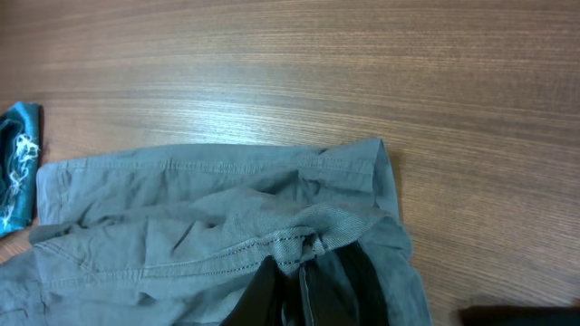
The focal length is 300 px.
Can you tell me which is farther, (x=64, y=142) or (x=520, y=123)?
(x=64, y=142)

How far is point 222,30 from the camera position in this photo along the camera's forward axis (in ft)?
1.26

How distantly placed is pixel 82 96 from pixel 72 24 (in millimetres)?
163

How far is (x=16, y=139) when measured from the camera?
18.67 inches

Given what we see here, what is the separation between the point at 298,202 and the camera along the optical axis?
295 millimetres

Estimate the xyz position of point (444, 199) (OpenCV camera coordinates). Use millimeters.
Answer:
(135, 32, 251)

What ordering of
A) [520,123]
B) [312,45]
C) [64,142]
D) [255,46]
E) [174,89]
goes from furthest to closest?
[64,142], [174,89], [255,46], [312,45], [520,123]

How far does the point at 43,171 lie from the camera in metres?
0.44

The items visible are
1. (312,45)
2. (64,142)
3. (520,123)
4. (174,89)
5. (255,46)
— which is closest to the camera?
(520,123)

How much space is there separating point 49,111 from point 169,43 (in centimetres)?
27.0

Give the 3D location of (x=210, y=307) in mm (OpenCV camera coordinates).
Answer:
(-77, 147, 295)

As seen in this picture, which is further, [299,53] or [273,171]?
[299,53]

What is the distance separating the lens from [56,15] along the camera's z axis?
1.830ft

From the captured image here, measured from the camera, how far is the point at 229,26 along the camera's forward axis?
1.254ft

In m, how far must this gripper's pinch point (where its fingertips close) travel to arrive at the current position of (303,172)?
0.20

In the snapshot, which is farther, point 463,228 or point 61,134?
point 61,134

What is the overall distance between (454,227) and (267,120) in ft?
0.69

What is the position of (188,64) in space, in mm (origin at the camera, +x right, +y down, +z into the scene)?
(-133, -132, 397)

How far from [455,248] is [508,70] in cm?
16.0

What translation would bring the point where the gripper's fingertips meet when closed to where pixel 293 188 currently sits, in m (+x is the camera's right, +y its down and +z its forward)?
(0.006, -0.007, 0.208)

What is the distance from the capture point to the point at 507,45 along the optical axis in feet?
0.84

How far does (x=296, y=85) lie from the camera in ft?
1.07

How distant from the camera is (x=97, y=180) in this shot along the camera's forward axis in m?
0.41

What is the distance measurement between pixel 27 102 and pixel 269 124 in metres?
0.51

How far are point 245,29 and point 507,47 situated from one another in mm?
281

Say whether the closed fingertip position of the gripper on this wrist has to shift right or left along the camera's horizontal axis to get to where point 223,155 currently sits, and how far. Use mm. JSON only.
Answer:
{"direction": "left", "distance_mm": 74}

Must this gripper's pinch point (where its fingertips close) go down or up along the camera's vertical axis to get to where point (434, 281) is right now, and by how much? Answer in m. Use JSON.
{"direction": "down", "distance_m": 0.064}
